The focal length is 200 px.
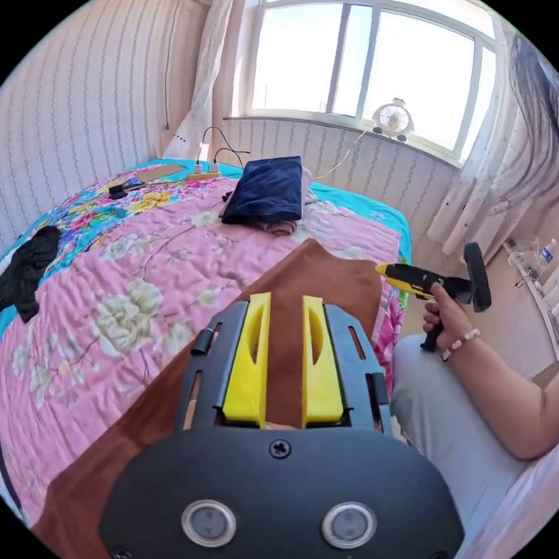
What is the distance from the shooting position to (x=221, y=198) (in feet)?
2.296

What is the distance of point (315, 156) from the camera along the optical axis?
1.378 metres

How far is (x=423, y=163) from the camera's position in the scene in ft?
3.250

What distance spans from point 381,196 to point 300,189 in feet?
3.403

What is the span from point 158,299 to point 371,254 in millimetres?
545

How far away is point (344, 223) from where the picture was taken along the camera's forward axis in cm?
65.5

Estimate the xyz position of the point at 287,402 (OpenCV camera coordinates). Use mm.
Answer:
(9, 164, 232)

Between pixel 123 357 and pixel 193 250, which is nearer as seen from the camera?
pixel 123 357

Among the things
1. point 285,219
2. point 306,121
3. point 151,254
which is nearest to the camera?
point 151,254

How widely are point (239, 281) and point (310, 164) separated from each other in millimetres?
1426

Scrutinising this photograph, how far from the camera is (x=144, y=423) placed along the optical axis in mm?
193

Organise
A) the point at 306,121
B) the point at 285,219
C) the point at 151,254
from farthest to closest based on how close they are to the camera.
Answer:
the point at 306,121, the point at 285,219, the point at 151,254

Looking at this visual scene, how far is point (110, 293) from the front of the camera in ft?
1.185

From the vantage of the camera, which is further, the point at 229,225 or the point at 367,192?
the point at 367,192

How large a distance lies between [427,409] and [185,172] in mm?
1480

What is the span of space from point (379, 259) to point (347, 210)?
336 millimetres

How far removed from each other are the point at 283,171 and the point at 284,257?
1.227ft

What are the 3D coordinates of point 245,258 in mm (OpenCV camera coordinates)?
(-82, -51, 469)

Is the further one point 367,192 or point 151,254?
point 367,192

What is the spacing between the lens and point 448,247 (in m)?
1.066

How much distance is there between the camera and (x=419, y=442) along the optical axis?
215 mm

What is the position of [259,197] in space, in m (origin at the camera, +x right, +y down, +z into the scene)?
(-0.066, -0.261, 0.601)

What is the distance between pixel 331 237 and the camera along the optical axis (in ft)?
1.880
